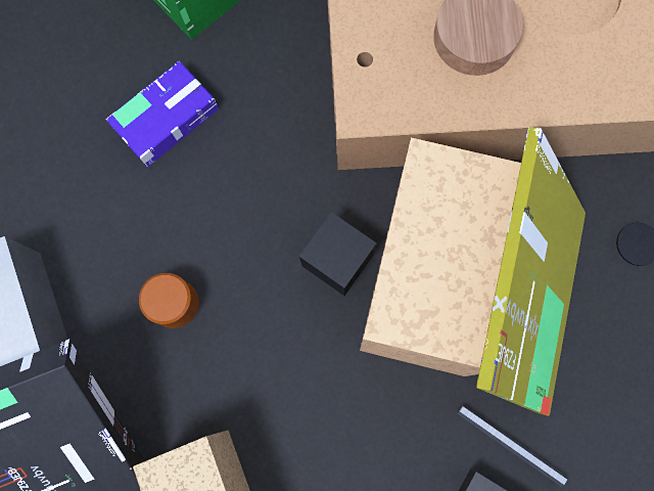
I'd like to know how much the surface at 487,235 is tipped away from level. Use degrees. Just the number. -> 0
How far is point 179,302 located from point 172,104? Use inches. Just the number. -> 4.5
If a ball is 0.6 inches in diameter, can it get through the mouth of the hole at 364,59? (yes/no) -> no
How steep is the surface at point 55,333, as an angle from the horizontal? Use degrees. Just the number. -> 90
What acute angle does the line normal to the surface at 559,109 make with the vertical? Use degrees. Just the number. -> 0
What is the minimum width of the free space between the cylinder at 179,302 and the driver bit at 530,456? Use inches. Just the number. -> 6.0
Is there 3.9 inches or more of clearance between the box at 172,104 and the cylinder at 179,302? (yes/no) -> no
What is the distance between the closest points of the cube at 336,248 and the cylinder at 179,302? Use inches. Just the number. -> 2.4
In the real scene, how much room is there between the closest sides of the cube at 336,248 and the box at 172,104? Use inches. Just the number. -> 3.9
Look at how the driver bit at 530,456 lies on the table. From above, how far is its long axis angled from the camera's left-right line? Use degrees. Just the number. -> 35
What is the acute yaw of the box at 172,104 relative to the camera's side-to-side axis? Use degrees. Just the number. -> 42
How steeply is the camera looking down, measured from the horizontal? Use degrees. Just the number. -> 78
